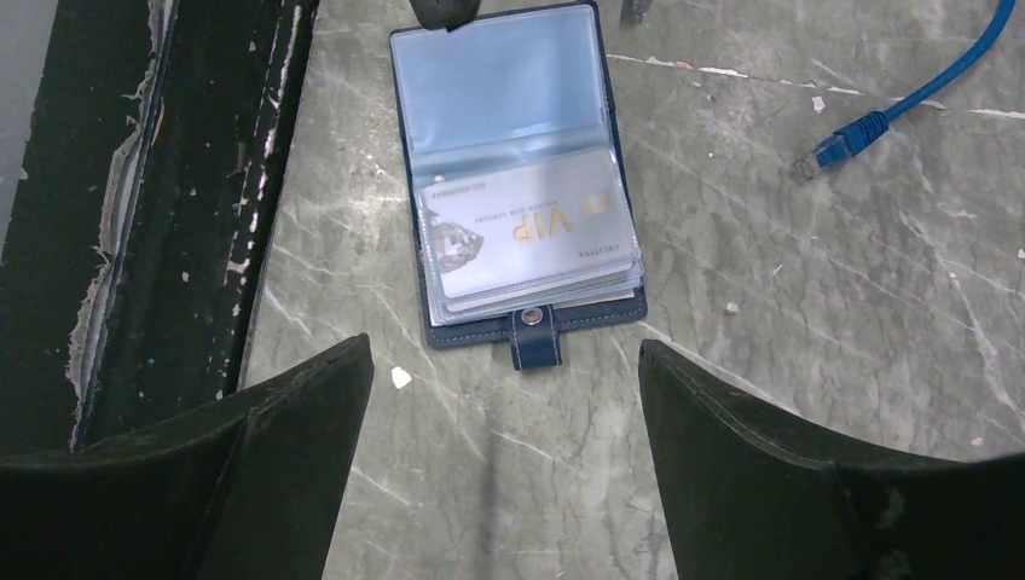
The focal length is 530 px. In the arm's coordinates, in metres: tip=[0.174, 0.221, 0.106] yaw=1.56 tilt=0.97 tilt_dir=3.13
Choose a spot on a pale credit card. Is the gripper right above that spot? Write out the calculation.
Pale credit card: pixel (528, 224)
Where the gripper would land: (509, 348)
Gap right in the picture ~ 0.008 m
Gap up in the picture ~ 0.056 m
Picture right, in the arm's axes = (cos(yaw), sin(yaw)) = (cos(1.56), sin(1.56)) = (0.011, 1.000)
Picture up, in the arm's axes = (-sin(yaw), cos(yaw)) = (-1.000, 0.011)
Move = gap right * picture right + gap up * picture up = 0.008 * (0.011, 1.000) + 0.056 * (-1.000, 0.011) = (-0.056, 0.009) m
New position = tip + move = (0.174, 0.221) + (-0.056, 0.009) = (0.118, 0.230) m
Length of the move = sqrt((-0.056)**2 + 0.009**2) = 0.057 m
Lined up (within 0.02 m)? 0.057 >= 0.02, so no
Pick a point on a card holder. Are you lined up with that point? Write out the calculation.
Card holder: pixel (536, 114)
Where the gripper would land: (509, 348)
Gap right in the picture ~ 0.012 m
Gap up in the picture ~ 0.109 m
Picture right, in the arm's axes = (cos(yaw), sin(yaw)) = (cos(1.56), sin(1.56)) = (0.011, 1.000)
Picture up, in the arm's axes = (-sin(yaw), cos(yaw)) = (-1.000, 0.011)
Move = gap right * picture right + gap up * picture up = 0.012 * (0.011, 1.000) + 0.109 * (-1.000, 0.011) = (-0.109, 0.013) m
New position = tip + move = (0.174, 0.221) + (-0.109, 0.013) = (0.065, 0.234) m
Length of the move = sqrt((-0.109)**2 + 0.013**2) = 0.110 m
Lined up (within 0.02 m)? 0.110 >= 0.02, so no
